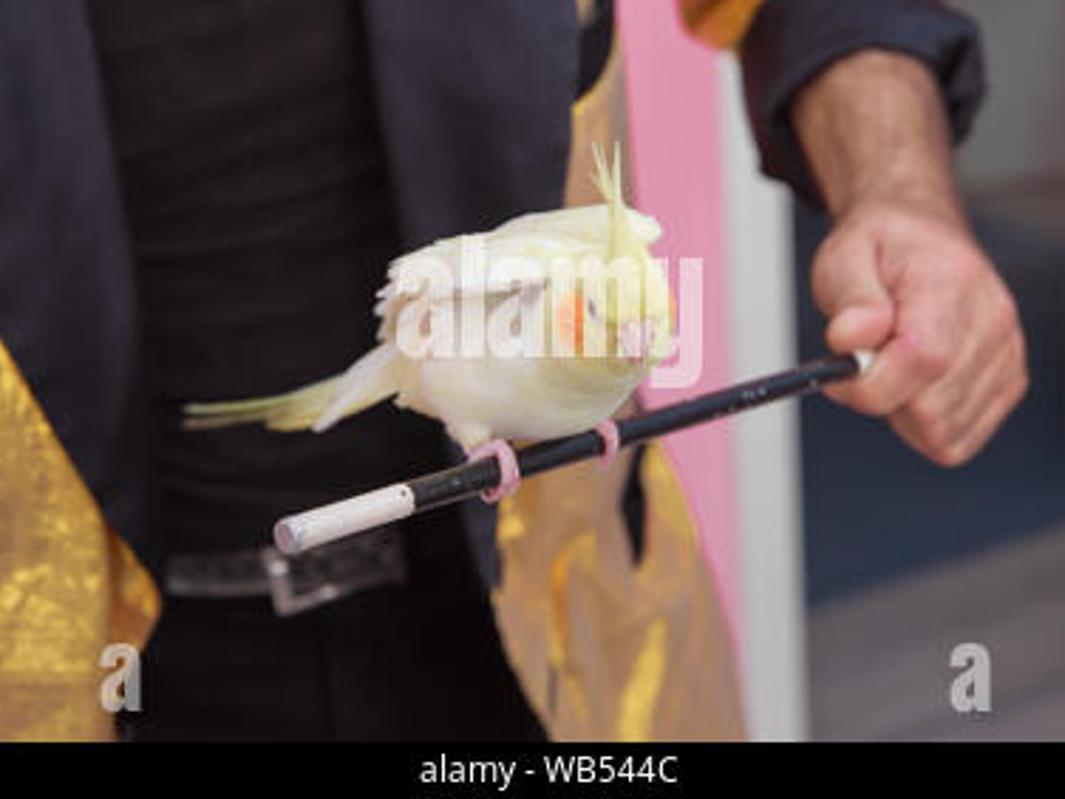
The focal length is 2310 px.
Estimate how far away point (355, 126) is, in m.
1.411
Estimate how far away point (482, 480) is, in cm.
118.9
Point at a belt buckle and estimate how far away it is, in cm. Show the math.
Location: (329, 570)
Opposite edges: (267, 585), (403, 556)
Span in pixels = sqrt((403 - 267)^2 + (585 - 556)^2) = 139 px
Real span: about 9.0 cm
Distance = focal length * real span / span in pixels = 2310 * 9.0 / 139 = 149.6 cm
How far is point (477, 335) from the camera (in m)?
1.185
